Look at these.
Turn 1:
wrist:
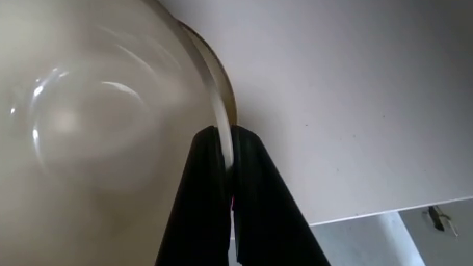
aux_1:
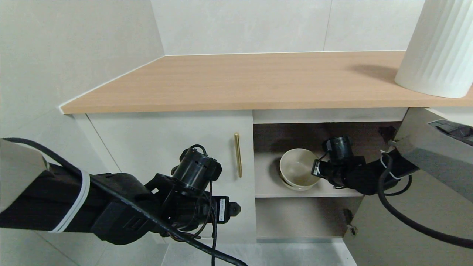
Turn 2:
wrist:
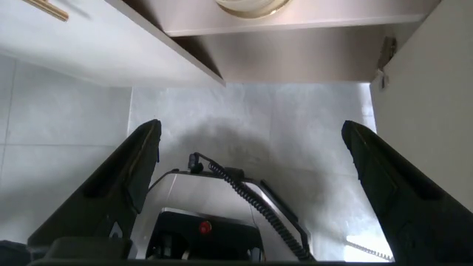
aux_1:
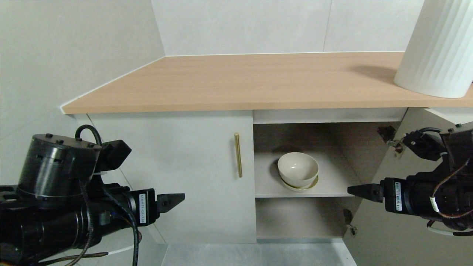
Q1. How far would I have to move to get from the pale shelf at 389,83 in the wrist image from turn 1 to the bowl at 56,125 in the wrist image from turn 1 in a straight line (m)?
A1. 0.184

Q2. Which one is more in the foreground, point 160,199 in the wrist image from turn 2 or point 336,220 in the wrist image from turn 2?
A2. point 160,199 in the wrist image from turn 2

